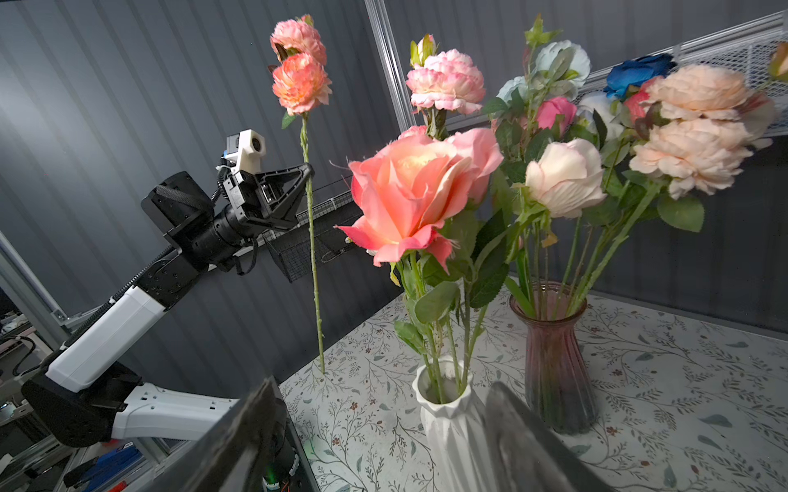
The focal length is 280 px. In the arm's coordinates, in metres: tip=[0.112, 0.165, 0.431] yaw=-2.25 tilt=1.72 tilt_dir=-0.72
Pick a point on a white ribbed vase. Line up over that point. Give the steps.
White ribbed vase: pixel (452, 417)
Going straight down, the gripper lands: below the picture
Offset right in the picture ~ 0.018 m
Offset up in the picture ~ 0.153 m
Picture right, in the arm's axes = (cos(yaw), sin(yaw)) = (cos(-2.25), sin(-2.25)) = (-0.628, -0.778)
Picture up, in the arm's axes = (-sin(yaw), cos(yaw)) = (0.778, -0.628)
Move = offset right * picture right + offset up * picture up = 0.018 * (-0.628, -0.778) + 0.153 * (0.778, -0.628) = (0.108, -0.110) m
New position = tip + move = (0.112, 0.165) + (0.108, -0.110) = (0.220, 0.055) m
Distance to move = sqrt(0.108**2 + (-0.110)**2) = 0.154 m
Lined up before the move (within 0.02 m)? 0.154 >= 0.02, so no
